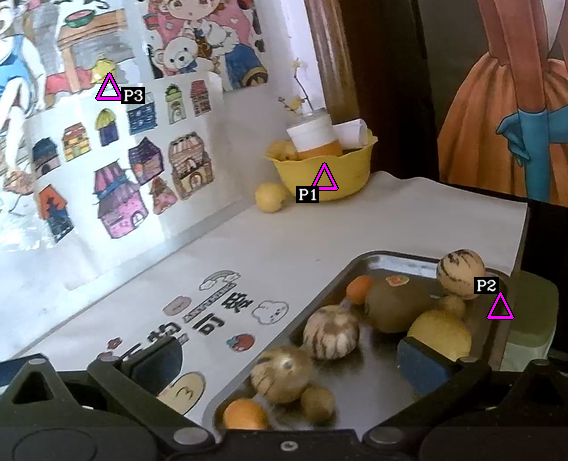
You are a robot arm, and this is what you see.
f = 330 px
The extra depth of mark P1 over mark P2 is 27.9 cm.
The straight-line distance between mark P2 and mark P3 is 57.6 cm.
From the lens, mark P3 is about 41.7 cm away.
